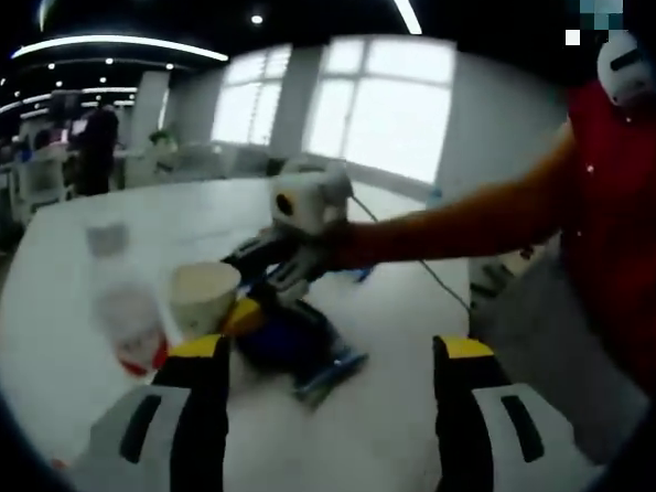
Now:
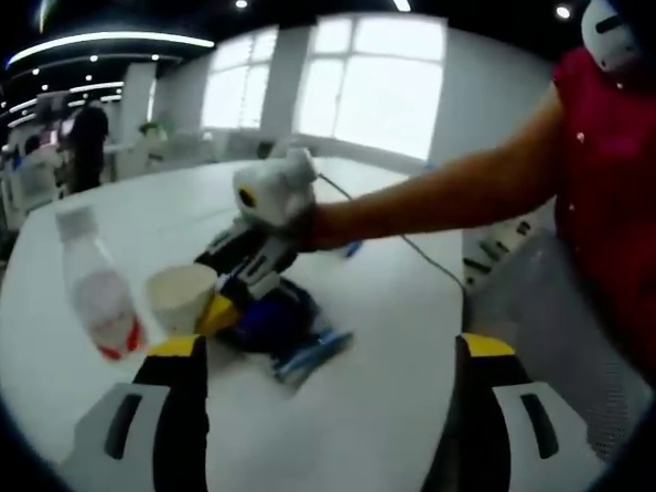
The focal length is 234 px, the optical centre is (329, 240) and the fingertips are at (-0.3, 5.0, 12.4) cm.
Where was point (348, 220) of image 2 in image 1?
[376, 240]
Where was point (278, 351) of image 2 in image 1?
[298, 371]
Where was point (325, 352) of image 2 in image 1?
[341, 373]
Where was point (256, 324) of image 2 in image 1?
[277, 342]
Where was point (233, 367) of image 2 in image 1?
[255, 385]
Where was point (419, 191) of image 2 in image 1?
[442, 217]
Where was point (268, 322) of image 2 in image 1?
[288, 341]
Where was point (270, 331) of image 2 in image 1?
[290, 350]
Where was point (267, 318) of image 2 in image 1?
[287, 336]
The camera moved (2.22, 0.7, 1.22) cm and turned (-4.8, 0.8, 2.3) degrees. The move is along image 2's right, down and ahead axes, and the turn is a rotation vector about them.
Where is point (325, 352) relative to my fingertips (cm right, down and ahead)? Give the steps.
Match in image 1: (341, 373)
Lens distortion: too large to triangulate
Depth by eye ≈ 22.7 cm
Right of the camera ≈ -0.4 cm
Down from the camera ≈ 11.9 cm
Offset = (right, down, depth) - fingertips = (-0.4, 11.9, 22.7) - (-0.3, 5.0, 12.4) = (-0.1, 6.9, 10.3) cm
Is that point where the fingertips would close? no
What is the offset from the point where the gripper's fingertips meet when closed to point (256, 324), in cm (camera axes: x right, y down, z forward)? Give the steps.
Match in image 1: (277, 342)
Lens distortion: too large to triangulate
Depth by eye ≈ 21.9 cm
Right of the camera ≈ -7.4 cm
Down from the camera ≈ 8.6 cm
Offset = (right, down, depth) - fingertips = (-7.4, 8.6, 21.9) - (-0.3, 5.0, 12.4) = (-7.1, 3.6, 9.5) cm
Is that point where the fingertips would close? no
